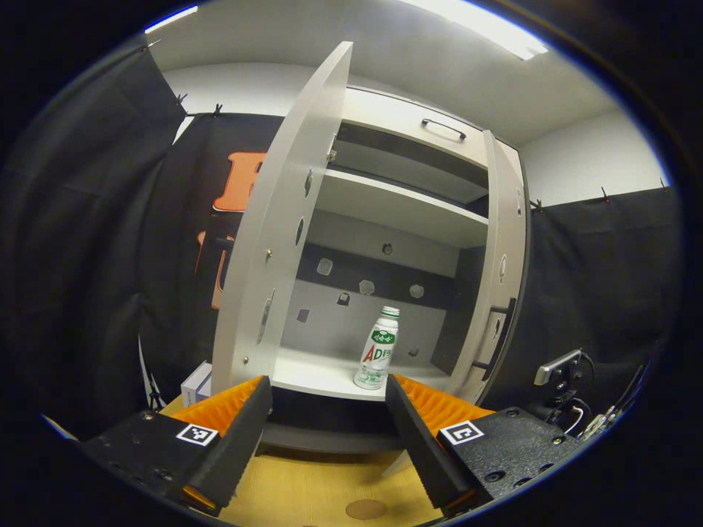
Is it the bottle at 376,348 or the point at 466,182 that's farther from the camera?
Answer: point at 466,182
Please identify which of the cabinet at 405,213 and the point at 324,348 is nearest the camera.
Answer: cabinet at 405,213
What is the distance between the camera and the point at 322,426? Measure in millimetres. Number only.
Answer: 453
